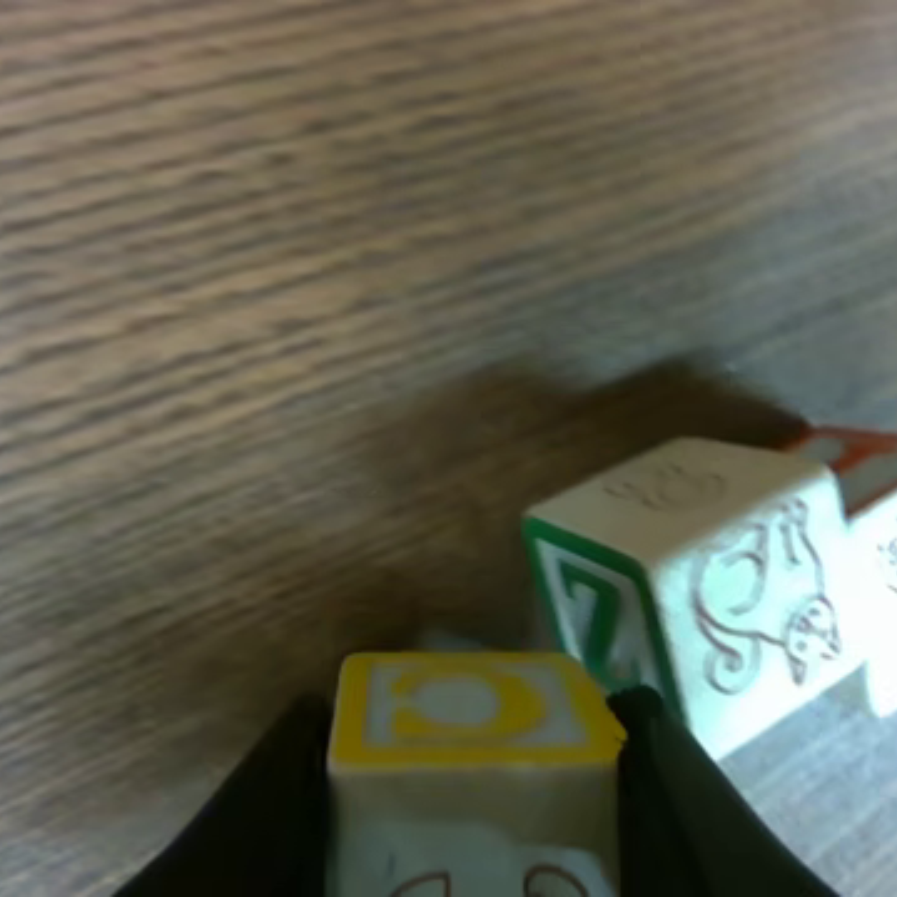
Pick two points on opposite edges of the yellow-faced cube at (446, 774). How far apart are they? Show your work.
Physical size ≈ 2.7 cm
Endpoints: (330, 774), (614, 774)
Apparent size = 614 - 330 = 284 px
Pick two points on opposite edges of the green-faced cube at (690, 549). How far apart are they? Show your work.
Physical size ≈ 4.0 cm
Endpoints: (644, 453), (773, 720)
Apparent size = √((773 - 644)² + (720 - 453)²) = 297 px
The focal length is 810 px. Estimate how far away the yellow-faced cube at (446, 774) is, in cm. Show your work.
Distance = focal length · physical size / apparent size = 810 · 2.7 / 284 = 7.7 cm
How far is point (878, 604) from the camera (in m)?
0.11
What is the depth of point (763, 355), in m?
0.14
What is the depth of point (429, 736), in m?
0.08
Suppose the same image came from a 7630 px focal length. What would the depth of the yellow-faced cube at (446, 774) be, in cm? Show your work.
Distance = focal length · physical size / apparent size = 7630 · 2.7 / 284 = 72.5 cm
